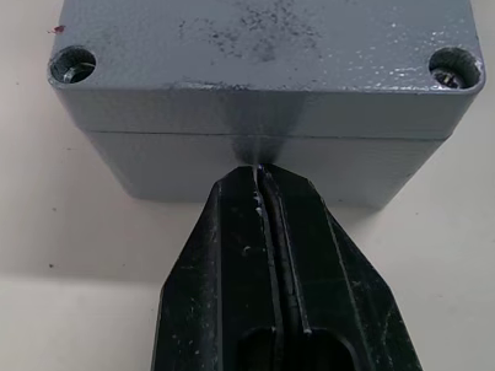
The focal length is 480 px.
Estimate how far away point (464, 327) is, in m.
0.103
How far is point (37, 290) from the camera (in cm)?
11.4
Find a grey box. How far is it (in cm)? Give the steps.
Position in the image: (273, 15)
Edge pixels: (63, 27), (474, 27)
Span in the image = 474 - 63 = 411 px
True span ~ 6.7 cm
Distance from the camera = focal length * true span / span in the image = 480 * 6.7 / 411 = 7.8 cm
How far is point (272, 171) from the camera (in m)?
0.091
